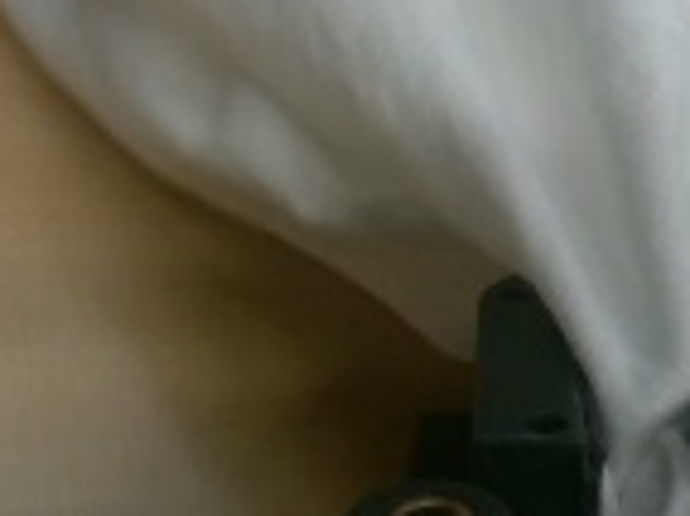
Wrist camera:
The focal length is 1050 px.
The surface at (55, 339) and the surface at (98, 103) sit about 31 mm from each other.
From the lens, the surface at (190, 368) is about 139 mm away.
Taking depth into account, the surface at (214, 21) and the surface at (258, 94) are 9 mm apart.
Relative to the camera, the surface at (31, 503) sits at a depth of 125 mm.
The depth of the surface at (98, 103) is 142 mm.
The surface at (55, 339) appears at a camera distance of 137 mm.
